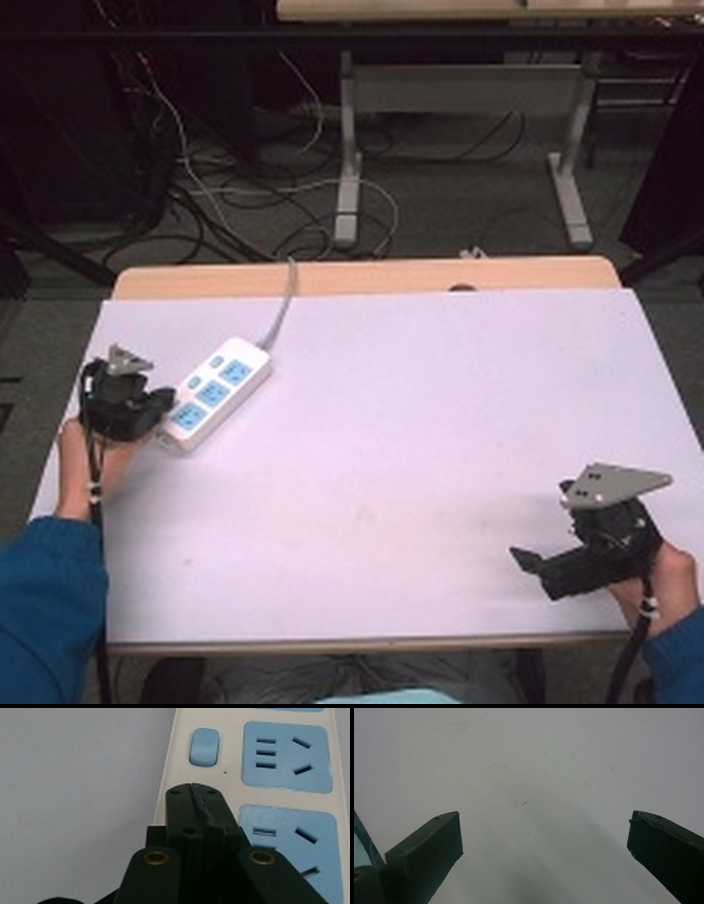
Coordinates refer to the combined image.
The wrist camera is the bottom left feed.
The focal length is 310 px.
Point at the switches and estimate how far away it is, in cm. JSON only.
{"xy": [205, 748], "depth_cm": 12.8}
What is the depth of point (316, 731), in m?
0.13
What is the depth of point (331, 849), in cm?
10.5
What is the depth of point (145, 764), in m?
0.17
